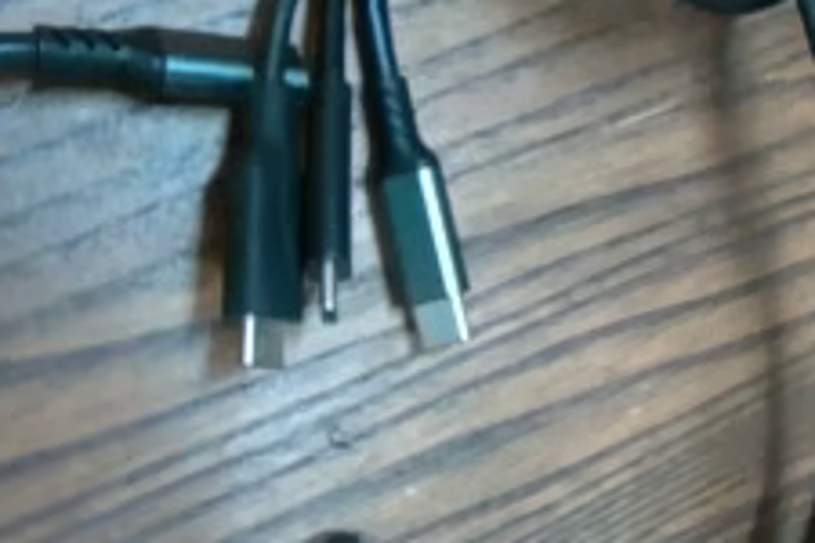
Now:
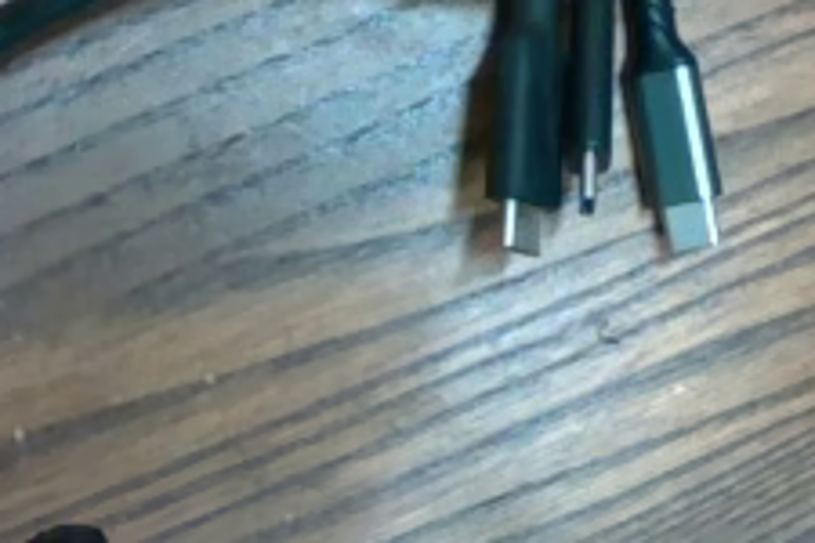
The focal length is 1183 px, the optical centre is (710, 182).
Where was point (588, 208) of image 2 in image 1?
[330, 315]
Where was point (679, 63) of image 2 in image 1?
[422, 165]
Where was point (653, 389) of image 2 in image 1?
[385, 492]
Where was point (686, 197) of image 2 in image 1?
[434, 295]
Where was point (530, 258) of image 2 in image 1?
[267, 368]
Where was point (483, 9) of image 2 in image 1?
[216, 116]
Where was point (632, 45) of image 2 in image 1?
[373, 148]
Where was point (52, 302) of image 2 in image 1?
out of view
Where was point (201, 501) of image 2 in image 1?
out of view
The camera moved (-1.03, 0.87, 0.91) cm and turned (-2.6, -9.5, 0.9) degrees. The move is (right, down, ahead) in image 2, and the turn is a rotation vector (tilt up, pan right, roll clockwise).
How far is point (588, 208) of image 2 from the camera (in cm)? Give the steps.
Match in image 1: (330, 315)
Lens distortion: small
Without the rotation = (330, 315) rotated by (2.6, 9.5, -0.9) degrees = (540, 261)
Parallax in y = 261 − 208 = 53 px
Pixels from centre = 261 − 182 = 79 px
Depth = (focal length × move down − pixels from centre × move ahead) ÷ parallax = (1183 × 0.87 − 79 × 0.91) ÷ 53 = (1029.21 − 71.89) ÷ 53 = 957.32 ÷ 53 = 18.1 cm
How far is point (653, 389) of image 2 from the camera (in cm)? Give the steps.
Match in image 1: (385, 492)
Lens distortion: small
Without the rotation = (385, 492) rotated by (2.6, 9.5, -0.9) degrees = (595, 430)
Parallax in x = 595 − 653 = -58 px
Pixels from centre = 595 − 710 = -115 px
Depth = (focal length × move right − pixels from centre × move ahead) ÷ parallax = (1183 × (-1.03) − (-115) × 0.91) ÷ (-58) = (-1218.49 − (-104.65)) ÷ (-58) = -1113.84 ÷ (-58) = 19.2 cm
